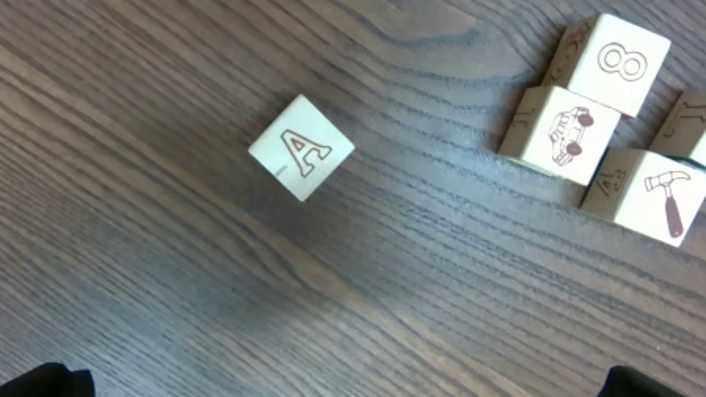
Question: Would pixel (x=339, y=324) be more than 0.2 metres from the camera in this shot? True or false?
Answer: true

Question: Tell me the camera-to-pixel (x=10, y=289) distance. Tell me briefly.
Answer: Somewhere near 0.228 metres.

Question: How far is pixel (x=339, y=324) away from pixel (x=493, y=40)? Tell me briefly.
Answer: Around 0.144 metres.

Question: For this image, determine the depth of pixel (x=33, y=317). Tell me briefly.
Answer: Its depth is about 0.230 metres.

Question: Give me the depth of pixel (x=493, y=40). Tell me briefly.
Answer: 0.223 metres, roughly.

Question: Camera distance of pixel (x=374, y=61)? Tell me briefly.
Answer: Close to 0.222 metres.

